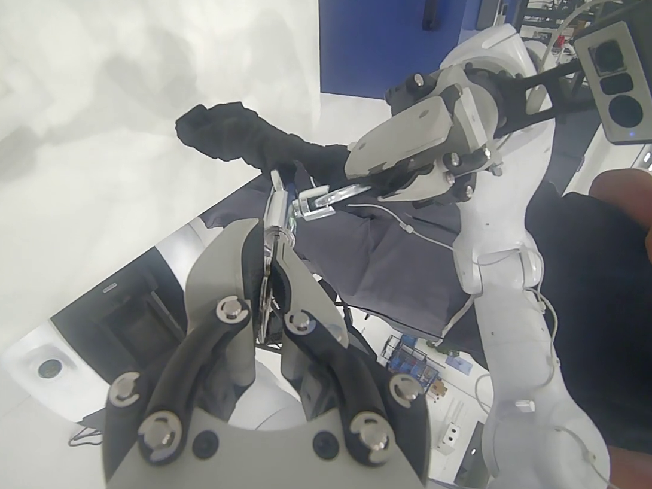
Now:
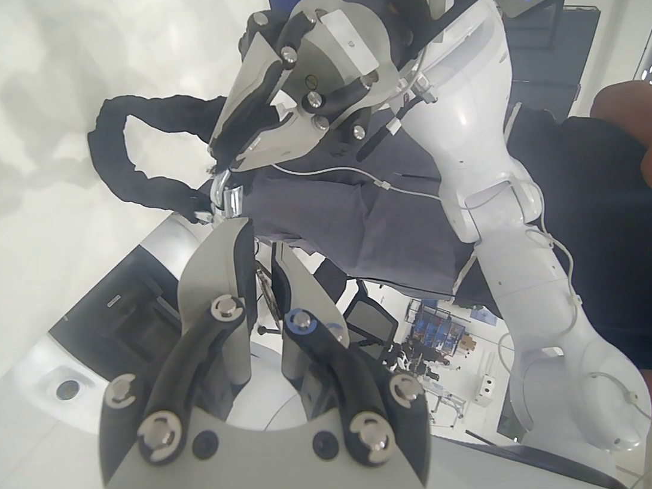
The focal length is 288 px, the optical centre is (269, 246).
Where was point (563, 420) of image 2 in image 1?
[527, 470]
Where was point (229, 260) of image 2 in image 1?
moved
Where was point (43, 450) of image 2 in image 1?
[6, 425]
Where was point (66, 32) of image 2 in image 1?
[147, 43]
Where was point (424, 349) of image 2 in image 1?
hidden
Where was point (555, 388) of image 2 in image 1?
[524, 440]
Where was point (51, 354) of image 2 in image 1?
[43, 330]
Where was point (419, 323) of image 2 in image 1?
[394, 360]
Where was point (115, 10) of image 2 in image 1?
[192, 31]
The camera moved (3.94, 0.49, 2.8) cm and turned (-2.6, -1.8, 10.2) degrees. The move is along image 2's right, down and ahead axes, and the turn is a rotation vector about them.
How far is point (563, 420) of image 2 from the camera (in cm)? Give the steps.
In image 1: (527, 470)
Lens distortion: too large to triangulate
Depth ≈ 28.5 cm
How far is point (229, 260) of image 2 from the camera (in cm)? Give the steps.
In image 1: it moved, so can't triangulate
Depth ≈ 10.9 cm
